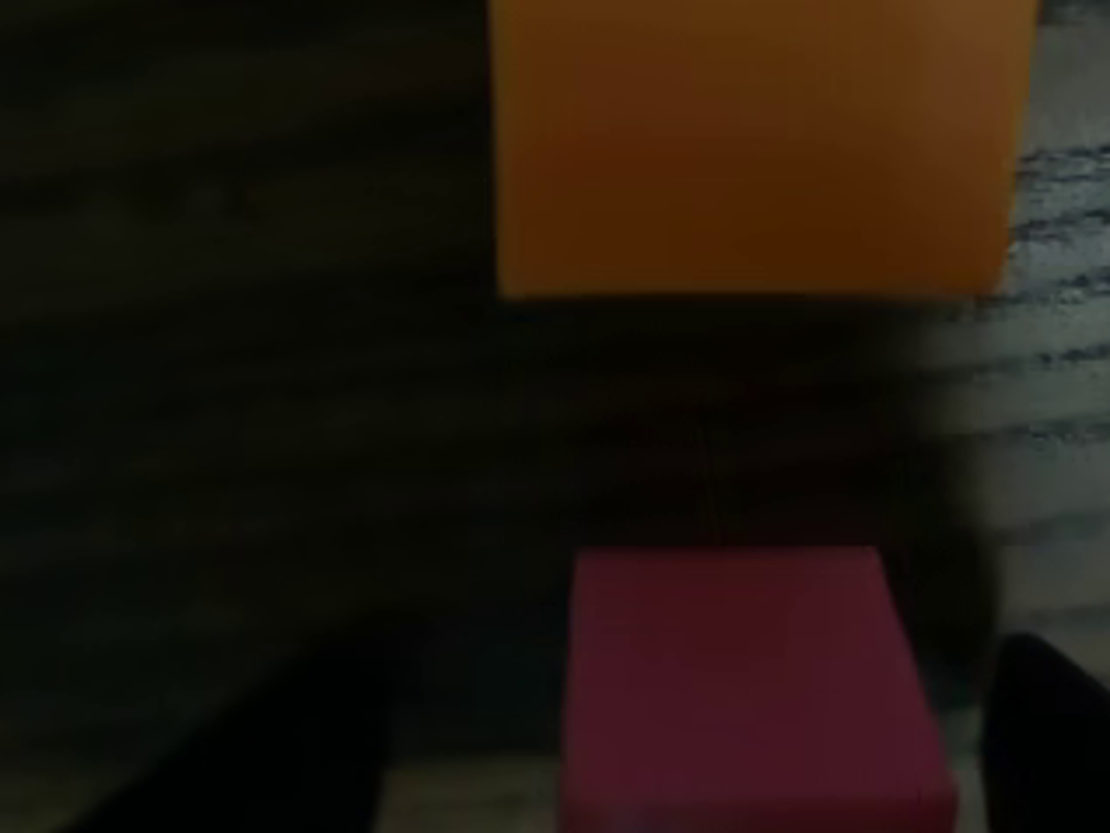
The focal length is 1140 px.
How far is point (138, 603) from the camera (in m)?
0.09
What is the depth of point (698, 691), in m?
0.08
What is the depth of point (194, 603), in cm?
9.4
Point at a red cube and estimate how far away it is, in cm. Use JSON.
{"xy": [758, 792], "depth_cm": 7.1}
